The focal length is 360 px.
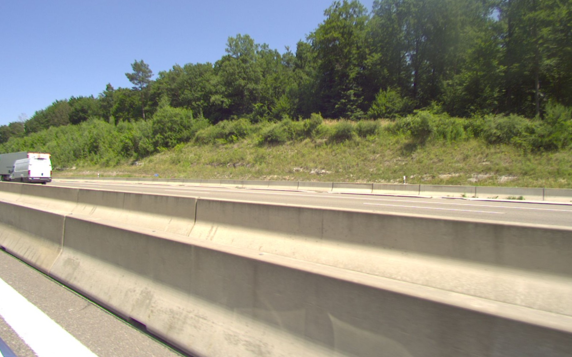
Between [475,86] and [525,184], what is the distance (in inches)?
913

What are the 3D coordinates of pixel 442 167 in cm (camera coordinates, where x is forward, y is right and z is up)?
(2969, 1282, 93)

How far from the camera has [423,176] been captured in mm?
29549

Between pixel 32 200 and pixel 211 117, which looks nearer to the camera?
pixel 32 200

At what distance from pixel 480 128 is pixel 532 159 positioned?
5.55 meters

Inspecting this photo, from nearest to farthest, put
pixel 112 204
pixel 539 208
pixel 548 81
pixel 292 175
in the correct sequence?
1. pixel 112 204
2. pixel 539 208
3. pixel 292 175
4. pixel 548 81

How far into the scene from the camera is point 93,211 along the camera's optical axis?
987cm

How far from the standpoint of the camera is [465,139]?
3132 centimetres

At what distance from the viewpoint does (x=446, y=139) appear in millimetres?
32663

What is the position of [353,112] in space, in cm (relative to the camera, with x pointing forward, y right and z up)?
(5354, 1006, 967)

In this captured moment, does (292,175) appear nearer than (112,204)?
No

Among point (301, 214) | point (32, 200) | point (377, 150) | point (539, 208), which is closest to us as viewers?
point (301, 214)

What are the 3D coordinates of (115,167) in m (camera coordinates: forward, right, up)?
(66.26, -32.23, 2.08)

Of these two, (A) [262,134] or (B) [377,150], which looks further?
(A) [262,134]

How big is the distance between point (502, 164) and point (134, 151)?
6288 centimetres

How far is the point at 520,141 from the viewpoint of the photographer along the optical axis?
27588 mm

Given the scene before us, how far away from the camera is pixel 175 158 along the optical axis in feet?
191

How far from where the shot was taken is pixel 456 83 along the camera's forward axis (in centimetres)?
4760

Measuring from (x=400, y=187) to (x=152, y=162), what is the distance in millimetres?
47021

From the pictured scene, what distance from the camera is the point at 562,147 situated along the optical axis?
26.1 metres

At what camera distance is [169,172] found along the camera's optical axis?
54099 millimetres

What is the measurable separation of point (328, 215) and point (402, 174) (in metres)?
20.6

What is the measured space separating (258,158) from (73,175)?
50.6 meters
